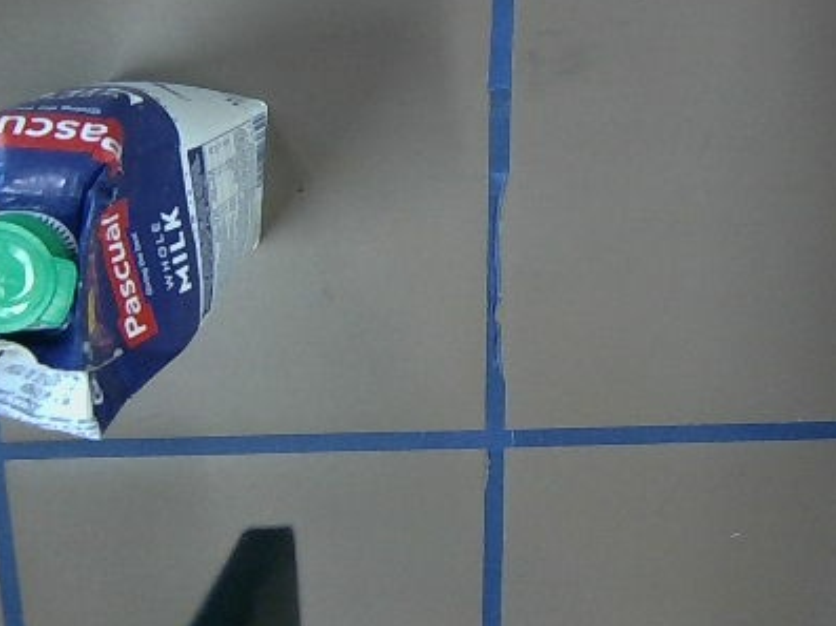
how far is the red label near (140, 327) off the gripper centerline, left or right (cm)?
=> Left 13.1 cm
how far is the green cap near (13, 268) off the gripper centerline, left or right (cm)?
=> Left 14.7 cm
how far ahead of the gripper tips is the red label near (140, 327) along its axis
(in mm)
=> Around 148 mm
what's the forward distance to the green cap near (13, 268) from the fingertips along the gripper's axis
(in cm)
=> Around 10.5 cm
